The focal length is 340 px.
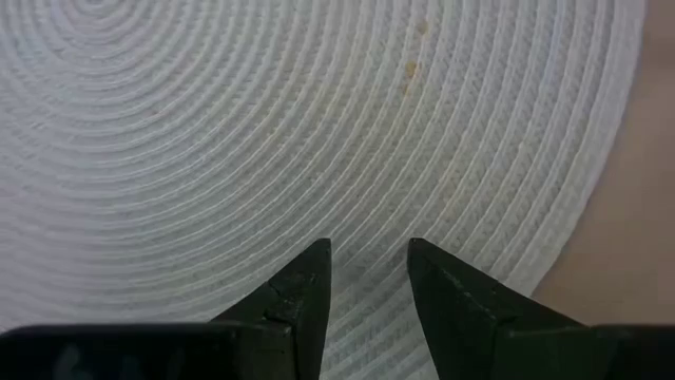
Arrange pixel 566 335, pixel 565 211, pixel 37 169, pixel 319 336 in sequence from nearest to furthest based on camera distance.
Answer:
pixel 566 335 < pixel 319 336 < pixel 565 211 < pixel 37 169

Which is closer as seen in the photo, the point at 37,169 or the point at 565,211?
the point at 565,211

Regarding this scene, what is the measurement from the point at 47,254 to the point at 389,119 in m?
0.137

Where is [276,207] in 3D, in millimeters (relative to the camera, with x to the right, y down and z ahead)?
(-22, 5, 117)

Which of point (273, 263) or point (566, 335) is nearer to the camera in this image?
point (566, 335)

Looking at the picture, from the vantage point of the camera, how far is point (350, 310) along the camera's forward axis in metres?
0.113

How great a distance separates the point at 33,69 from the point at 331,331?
151 mm

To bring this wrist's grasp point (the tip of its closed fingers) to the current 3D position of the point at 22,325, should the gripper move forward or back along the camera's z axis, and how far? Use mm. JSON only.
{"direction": "forward", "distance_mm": 24}

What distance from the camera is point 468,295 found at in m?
0.068

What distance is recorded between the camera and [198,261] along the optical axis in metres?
0.121

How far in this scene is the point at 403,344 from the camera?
4.36 inches

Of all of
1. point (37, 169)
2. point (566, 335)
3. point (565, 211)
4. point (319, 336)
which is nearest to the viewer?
point (566, 335)

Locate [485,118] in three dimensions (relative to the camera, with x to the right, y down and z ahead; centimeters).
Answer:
(4.6, -2.4, 10.8)

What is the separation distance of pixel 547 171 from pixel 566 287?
36 millimetres

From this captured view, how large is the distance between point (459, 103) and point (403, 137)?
2.1 centimetres

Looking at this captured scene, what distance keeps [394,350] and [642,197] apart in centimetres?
8.9

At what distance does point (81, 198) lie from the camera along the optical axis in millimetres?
127

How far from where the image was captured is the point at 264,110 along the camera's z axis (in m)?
0.118

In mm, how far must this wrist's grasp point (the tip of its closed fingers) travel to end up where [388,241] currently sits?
7

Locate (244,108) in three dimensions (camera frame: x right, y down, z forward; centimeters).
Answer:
(-3.4, -3.0, 11.9)

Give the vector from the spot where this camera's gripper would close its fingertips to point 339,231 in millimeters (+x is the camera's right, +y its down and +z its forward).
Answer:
(-11, -6, 4)

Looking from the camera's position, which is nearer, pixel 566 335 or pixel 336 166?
pixel 566 335

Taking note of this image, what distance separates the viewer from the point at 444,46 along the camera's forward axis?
0.110 m

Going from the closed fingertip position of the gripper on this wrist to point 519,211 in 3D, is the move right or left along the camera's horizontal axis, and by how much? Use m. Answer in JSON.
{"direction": "right", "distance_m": 0.046}

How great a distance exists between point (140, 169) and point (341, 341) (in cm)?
9.4

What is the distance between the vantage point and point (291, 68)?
0.118 m

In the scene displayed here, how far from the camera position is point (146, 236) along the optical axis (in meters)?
0.124
